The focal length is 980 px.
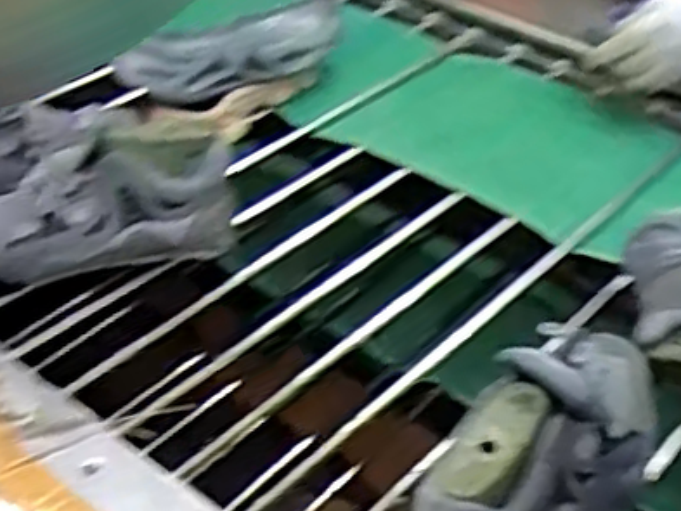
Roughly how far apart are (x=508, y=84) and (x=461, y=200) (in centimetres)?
25.6

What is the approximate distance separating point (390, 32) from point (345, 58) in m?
0.097

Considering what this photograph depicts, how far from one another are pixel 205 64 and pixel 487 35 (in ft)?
1.448

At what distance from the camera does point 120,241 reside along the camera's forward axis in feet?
2.946

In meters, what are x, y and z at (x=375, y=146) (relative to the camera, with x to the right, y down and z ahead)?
(0.040, -0.124, 1.129)

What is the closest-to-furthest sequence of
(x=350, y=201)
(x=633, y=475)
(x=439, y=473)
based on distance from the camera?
(x=439, y=473) < (x=633, y=475) < (x=350, y=201)

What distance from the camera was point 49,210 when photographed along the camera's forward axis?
2.881ft

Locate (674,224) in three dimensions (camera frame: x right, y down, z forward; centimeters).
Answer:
(30.0, -2.8, 86.9)

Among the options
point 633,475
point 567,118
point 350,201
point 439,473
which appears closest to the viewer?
point 439,473

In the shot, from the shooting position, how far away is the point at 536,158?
116.0cm

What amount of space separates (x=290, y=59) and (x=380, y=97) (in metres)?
0.126

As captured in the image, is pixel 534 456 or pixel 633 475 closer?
pixel 534 456

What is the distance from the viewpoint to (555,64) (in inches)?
50.47

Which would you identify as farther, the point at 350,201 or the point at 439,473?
the point at 350,201

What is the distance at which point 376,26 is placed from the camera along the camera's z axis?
1286mm

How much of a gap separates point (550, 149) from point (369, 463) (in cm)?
43.5

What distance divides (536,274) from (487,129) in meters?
0.280

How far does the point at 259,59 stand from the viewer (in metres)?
1.116

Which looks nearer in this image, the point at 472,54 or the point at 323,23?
the point at 323,23

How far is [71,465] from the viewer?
2.354ft

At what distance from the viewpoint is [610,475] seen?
70.5 cm

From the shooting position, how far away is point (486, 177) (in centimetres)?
114.1

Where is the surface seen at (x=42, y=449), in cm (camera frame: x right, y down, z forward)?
(-22.1, 14.5, 73.4)
